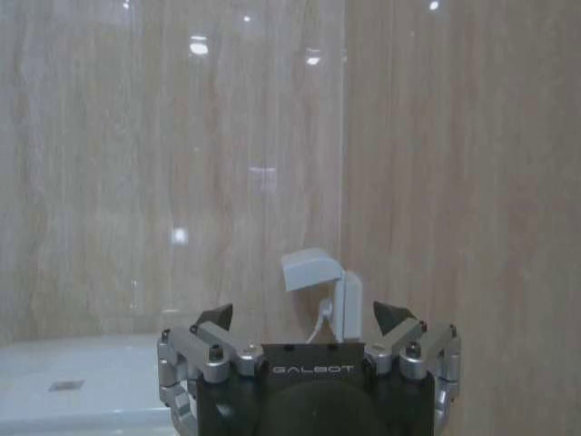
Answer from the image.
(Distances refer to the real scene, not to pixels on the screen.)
From the spot at pixel (397, 225), how far is the spot at pixel (240, 111)? Roughly is fine.
The straight-line distance between the spot at pixel (397, 225) and the spot at pixel (240, 111) is 44 centimetres.
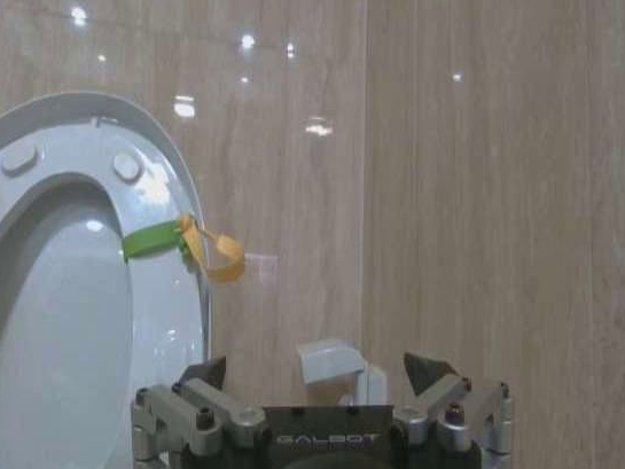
From the spot at pixel (178, 228), how far is the spot at pixel (78, 381)? Roughly is fine.
The straight-line distance between the spot at pixel (178, 228) and the spot at pixel (78, 381) is 19 centimetres.
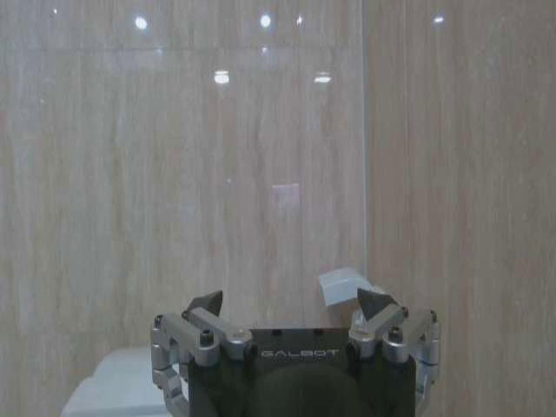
From the spot at pixel (112, 86), how far is the spot at pixel (357, 387)? Roughly is fine.
The straight-line distance between the spot at pixel (112, 86) and the spot at pixel (357, 387) is 92 centimetres.
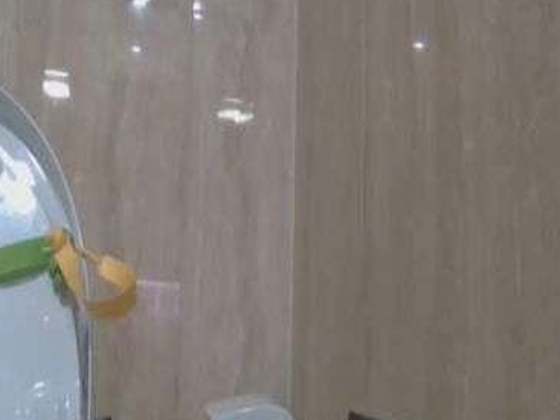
From the spot at pixel (113, 356), how far is the spot at pixel (99, 167)? Roughly is fine.
The straight-line distance between the spot at pixel (113, 356) and the spot at pixel (99, 167) is 24 centimetres.
